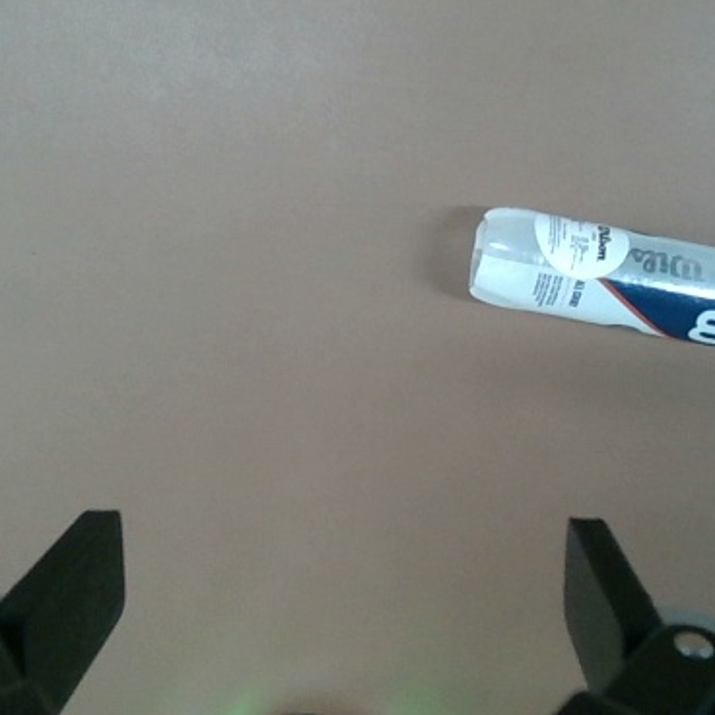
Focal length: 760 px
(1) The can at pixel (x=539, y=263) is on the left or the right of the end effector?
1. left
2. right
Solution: 2
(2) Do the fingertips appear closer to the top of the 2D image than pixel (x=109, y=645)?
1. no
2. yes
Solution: 2
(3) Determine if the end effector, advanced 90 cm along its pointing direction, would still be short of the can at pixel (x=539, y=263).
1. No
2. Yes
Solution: 1
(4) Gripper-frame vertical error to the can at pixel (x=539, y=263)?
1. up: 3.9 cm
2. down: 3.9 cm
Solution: 1
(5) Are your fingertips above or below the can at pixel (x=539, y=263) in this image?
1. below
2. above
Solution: 1
